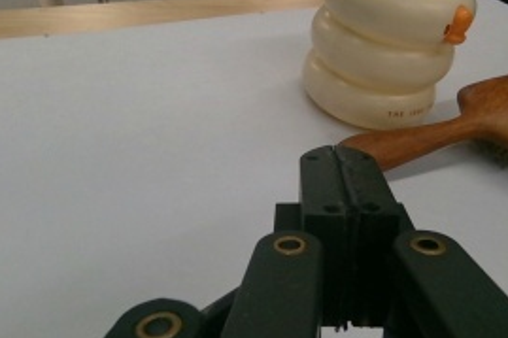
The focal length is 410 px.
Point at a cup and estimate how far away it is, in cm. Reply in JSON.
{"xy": [386, 38], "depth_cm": 25.1}
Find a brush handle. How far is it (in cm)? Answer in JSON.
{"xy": [405, 138], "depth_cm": 26.3}
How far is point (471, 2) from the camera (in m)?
0.253
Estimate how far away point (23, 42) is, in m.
0.314
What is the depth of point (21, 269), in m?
0.180
